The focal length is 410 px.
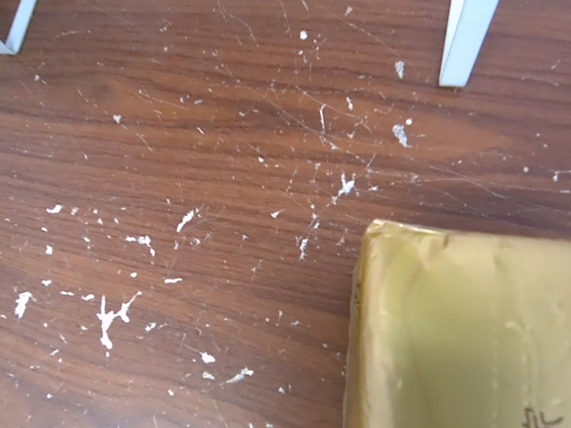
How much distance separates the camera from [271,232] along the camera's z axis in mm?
221

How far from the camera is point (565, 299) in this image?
0.126 meters

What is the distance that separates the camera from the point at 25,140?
0.261m

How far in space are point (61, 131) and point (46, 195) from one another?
4.3cm

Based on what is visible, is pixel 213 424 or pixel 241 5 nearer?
pixel 213 424

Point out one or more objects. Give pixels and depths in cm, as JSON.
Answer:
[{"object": "table", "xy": [196, 145], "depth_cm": 24.4}]

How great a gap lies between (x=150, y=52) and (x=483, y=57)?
0.196m

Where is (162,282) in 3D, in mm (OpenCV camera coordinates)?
(-69, 36, 218)

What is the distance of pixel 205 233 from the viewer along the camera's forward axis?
8.83 inches

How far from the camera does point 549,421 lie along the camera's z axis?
4.52 inches

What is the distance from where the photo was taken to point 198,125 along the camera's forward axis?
0.814 ft

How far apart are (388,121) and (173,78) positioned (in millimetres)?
134

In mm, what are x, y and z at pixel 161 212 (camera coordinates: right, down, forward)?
(-73, 0, 232)

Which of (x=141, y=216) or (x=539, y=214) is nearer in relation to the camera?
(x=539, y=214)

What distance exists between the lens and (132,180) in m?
0.241

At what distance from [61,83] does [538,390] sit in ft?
0.995

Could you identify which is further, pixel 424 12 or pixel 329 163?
pixel 424 12

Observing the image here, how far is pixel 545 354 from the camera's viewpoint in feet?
0.397
